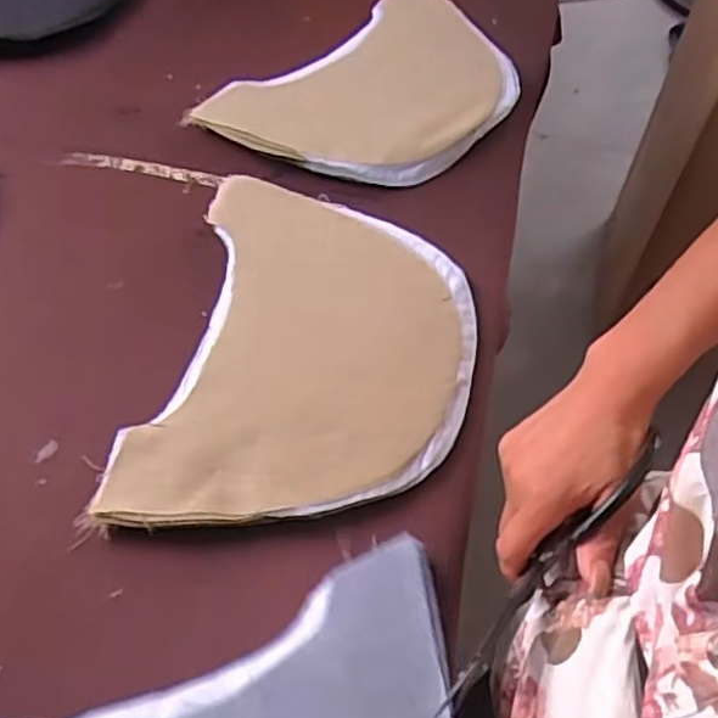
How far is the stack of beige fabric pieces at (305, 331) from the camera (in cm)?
54.2
